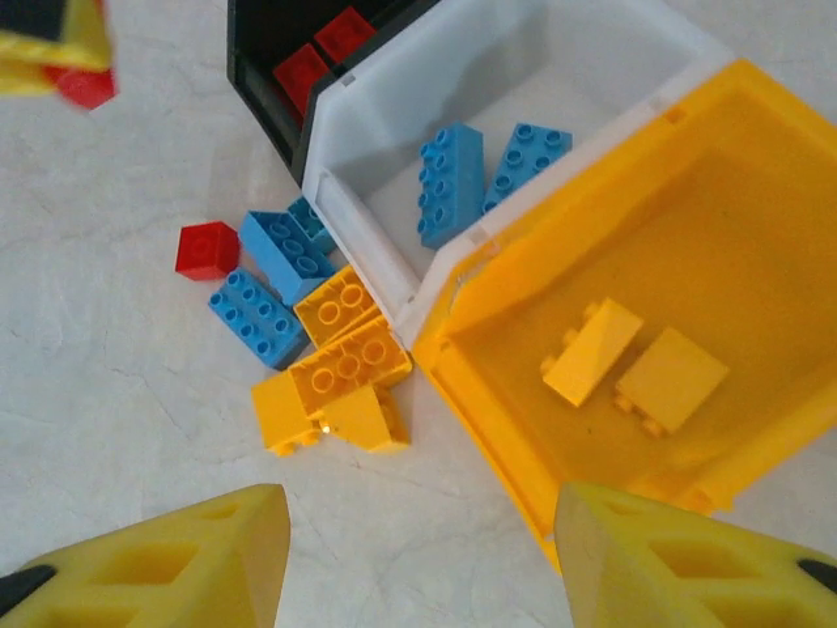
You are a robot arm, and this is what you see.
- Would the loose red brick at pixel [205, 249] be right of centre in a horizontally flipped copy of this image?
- Yes
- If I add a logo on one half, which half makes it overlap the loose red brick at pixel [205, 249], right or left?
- Left
